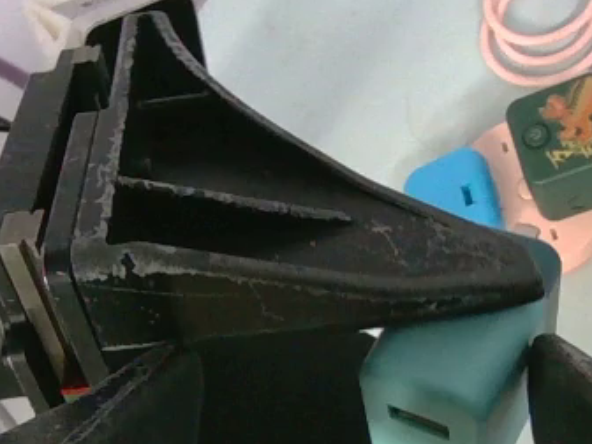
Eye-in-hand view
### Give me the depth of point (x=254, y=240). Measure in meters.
0.147 m, roughly.

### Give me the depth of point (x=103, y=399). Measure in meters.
0.112 m, roughly.

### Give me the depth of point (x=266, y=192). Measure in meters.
0.162 m, roughly.

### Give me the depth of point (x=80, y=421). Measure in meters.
0.104 m, roughly.

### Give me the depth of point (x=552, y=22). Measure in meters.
0.519 m, roughly.

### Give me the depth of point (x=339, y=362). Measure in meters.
0.184 m, roughly.

